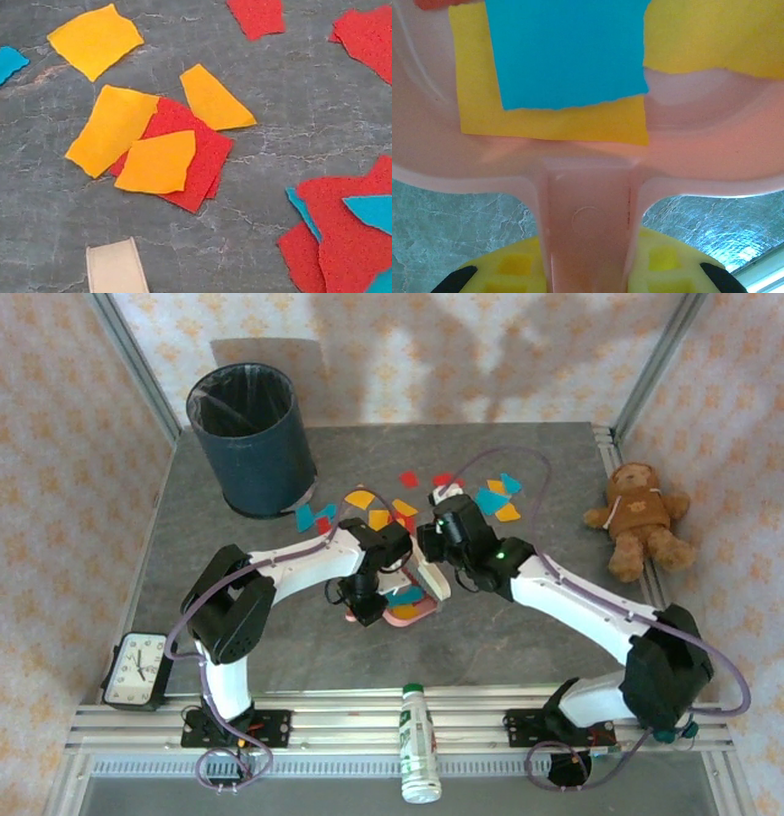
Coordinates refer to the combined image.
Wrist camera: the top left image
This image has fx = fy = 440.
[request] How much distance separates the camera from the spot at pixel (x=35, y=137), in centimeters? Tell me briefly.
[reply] The camera is separated from the spot at pixel (x=35, y=137) by 31.5 centimeters.
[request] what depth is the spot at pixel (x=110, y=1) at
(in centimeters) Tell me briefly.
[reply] Measured from the camera, the spot at pixel (x=110, y=1) is 37.3 centimeters away.
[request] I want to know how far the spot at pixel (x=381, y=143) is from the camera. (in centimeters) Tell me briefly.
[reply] The distance between the lens and the spot at pixel (x=381, y=143) is 29.3 centimeters.
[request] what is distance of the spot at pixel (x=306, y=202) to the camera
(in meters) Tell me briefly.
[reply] In camera coordinates, the spot at pixel (x=306, y=202) has a depth of 0.275 meters.
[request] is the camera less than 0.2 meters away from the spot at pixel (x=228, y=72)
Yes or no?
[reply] No.
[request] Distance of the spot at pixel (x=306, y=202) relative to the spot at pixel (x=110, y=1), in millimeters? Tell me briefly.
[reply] The distance from the spot at pixel (x=110, y=1) to the spot at pixel (x=306, y=202) is 233 millimeters.
